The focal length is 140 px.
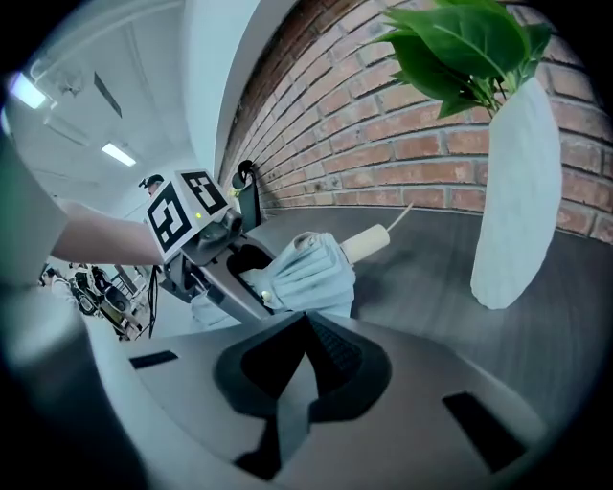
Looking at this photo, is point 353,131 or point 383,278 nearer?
point 383,278

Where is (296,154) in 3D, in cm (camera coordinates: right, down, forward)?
(-4.1, -35.4, 54.3)

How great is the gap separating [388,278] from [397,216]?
20.1cm

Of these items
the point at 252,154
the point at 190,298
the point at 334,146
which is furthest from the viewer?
the point at 252,154

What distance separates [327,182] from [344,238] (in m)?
0.28

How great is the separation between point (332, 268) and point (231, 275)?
0.345ft

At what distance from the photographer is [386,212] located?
35.2 cm

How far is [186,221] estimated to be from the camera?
0.336 feet

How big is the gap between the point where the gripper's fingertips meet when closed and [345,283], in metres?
0.06

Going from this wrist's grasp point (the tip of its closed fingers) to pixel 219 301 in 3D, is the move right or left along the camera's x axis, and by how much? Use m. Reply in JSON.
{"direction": "left", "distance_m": 0.083}

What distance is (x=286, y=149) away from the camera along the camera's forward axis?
22.55 inches

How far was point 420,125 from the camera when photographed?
204 mm

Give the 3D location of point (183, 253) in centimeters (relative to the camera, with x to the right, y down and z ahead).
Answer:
(-11.3, 1.2, 11.0)

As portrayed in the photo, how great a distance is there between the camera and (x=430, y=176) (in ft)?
0.81

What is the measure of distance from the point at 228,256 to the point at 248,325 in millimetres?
93

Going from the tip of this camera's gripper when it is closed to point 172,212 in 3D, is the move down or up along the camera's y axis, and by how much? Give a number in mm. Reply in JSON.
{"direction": "up", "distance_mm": 78}

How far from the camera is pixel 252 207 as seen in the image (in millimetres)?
837

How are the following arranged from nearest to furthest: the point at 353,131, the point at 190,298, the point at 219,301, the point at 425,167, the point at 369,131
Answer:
1. the point at 219,301
2. the point at 190,298
3. the point at 425,167
4. the point at 369,131
5. the point at 353,131

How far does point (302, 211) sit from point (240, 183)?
58.9 cm

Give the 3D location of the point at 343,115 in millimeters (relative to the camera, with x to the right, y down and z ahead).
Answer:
(100, -340, 314)

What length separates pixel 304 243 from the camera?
146 mm

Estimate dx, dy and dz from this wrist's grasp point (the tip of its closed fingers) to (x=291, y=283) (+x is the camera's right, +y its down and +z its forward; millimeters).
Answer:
(-9, -8, 41)

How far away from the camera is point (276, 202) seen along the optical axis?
94.2cm

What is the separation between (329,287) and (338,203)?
0.43 m

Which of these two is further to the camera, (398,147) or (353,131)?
(353,131)

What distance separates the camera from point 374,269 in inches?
8.45
